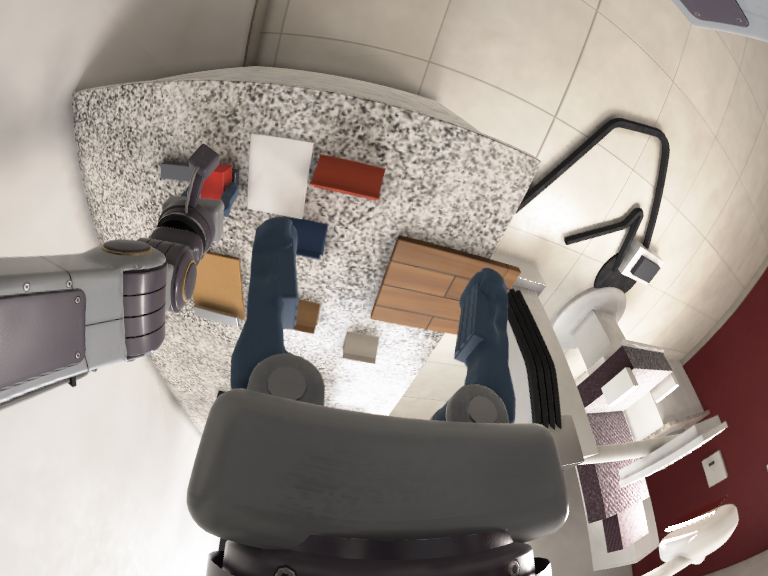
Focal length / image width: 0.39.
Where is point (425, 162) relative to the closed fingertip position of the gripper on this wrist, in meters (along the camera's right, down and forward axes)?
(0.054, -0.155, 0.242)

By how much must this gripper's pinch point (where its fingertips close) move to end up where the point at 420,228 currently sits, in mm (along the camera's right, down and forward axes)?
(54, -78, 311)

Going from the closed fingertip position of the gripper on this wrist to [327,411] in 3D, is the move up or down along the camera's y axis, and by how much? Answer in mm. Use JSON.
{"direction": "down", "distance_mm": 32}

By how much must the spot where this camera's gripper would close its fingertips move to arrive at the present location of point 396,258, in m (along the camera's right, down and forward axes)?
(0.019, -0.034, 0.330)

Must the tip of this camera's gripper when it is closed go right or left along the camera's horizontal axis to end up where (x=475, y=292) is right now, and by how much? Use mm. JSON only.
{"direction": "right", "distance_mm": 36}

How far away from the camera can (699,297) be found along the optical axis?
1.709 m

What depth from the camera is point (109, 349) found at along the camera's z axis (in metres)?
0.121

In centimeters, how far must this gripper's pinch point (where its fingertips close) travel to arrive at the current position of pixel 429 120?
29.0

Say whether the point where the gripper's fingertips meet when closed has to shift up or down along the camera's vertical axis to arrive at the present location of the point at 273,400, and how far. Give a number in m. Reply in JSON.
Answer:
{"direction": "down", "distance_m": 0.030}

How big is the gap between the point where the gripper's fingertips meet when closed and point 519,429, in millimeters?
85

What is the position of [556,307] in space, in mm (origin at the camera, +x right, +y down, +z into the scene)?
(1175, 133, 1784)

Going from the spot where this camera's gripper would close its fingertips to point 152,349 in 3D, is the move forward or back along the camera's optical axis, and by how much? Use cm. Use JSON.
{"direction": "forward", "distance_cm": 3.6}

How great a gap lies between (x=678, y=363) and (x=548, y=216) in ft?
11.293

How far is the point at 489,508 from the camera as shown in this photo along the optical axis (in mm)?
39

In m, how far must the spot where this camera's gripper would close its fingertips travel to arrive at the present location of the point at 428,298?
0.393

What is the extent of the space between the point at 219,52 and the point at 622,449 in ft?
6.503

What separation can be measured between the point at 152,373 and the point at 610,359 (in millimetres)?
2134

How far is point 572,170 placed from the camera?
1.163 meters

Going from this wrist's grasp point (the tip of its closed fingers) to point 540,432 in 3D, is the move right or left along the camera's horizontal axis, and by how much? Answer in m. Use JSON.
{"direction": "right", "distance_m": 0.034}

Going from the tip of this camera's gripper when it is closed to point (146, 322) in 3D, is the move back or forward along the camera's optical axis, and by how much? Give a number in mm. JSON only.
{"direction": "forward", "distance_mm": 27}
